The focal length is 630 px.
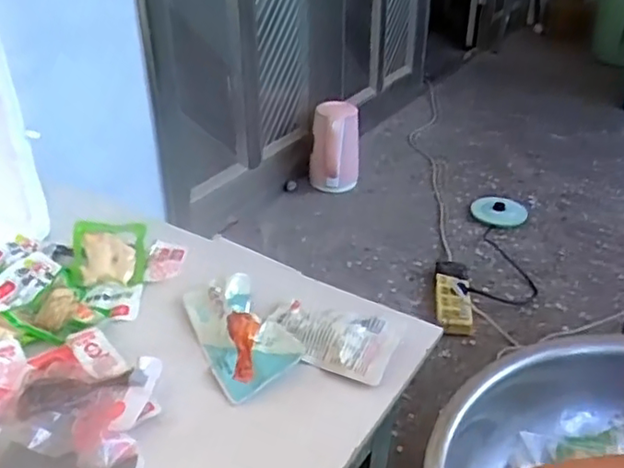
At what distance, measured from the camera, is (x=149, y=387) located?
0.53 m

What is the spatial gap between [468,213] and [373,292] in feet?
1.38

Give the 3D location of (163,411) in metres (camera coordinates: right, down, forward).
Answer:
(-0.131, 0.156, 0.554)

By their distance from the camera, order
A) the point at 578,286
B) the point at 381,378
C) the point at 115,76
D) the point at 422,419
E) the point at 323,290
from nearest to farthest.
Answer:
the point at 381,378 < the point at 323,290 < the point at 422,419 < the point at 115,76 < the point at 578,286

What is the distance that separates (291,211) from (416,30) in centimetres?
112.2

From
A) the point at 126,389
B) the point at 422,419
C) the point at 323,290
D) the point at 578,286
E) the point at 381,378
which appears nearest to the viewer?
the point at 126,389

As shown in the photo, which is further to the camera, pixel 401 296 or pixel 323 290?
pixel 401 296

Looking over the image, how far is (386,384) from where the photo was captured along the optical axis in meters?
0.57

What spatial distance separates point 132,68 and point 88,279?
2.406 feet

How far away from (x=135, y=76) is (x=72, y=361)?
0.87 metres

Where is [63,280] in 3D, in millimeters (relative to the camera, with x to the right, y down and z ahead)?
(-267, 50, 677)

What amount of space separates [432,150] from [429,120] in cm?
30.4

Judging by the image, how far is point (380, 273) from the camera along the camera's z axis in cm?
151.3

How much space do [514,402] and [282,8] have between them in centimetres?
113.9

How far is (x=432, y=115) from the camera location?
2.38 m

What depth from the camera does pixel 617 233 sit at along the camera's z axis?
166.0 cm

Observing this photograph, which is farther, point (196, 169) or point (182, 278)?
point (196, 169)

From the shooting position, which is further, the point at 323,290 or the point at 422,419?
the point at 422,419

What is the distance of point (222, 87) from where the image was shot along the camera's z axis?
1.54m

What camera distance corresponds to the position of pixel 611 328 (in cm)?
134.4

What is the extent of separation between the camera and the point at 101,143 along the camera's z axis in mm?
1440

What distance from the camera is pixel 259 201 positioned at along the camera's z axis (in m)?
1.73

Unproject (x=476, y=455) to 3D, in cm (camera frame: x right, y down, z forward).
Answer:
(26.3, 35.5, 100.2)
